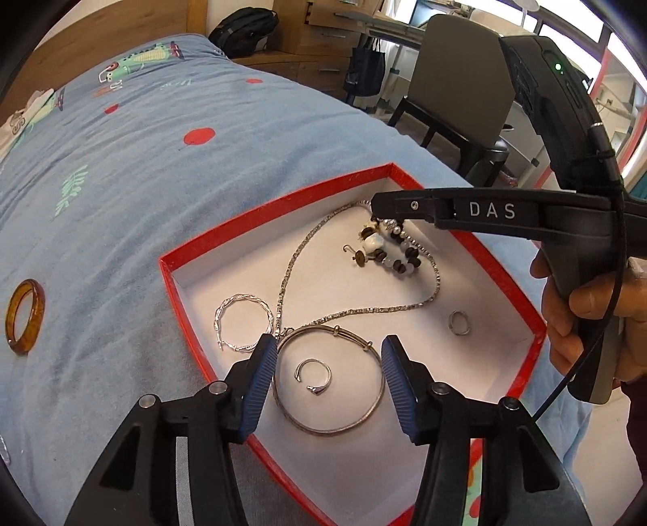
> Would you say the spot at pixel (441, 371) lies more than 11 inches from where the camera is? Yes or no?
No.
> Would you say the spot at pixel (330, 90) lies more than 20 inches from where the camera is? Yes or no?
Yes.
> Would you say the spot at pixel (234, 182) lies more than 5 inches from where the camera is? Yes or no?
Yes.
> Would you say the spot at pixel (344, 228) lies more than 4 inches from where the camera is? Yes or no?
Yes.
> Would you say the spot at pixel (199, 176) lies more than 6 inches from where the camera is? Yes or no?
Yes.
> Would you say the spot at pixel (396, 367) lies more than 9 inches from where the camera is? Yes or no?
No.
